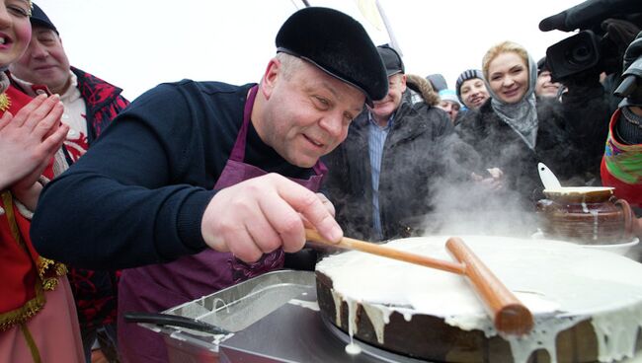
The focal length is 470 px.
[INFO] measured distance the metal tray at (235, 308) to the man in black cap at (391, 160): 120.5cm
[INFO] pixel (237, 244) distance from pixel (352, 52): 50.4cm
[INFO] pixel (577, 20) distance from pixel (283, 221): 166.4cm
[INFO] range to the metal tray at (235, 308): 86.9cm
